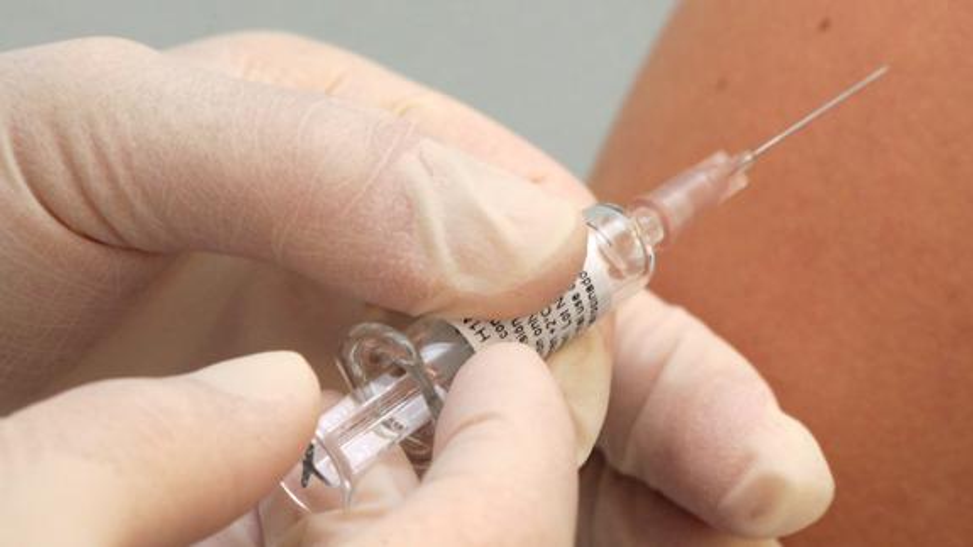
Question: the depth at the needle, in centimetres? Round it.
Answer: 17

Question: How long is the needle, measured along its longest visible side, in centimetres? Round it.
Answer: 2

